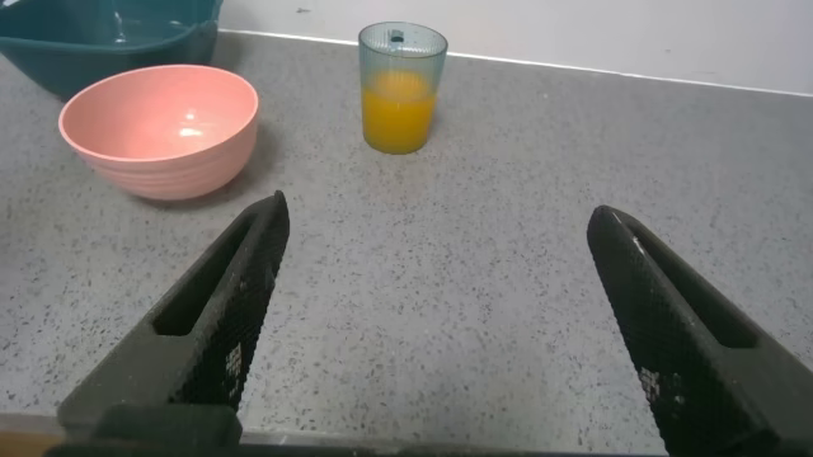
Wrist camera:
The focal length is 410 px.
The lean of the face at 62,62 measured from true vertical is 23°.
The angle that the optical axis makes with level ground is 45°.
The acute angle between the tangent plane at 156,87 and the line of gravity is 18°.
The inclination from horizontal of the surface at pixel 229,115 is 70°.
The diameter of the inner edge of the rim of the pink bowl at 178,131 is 139 millimetres.
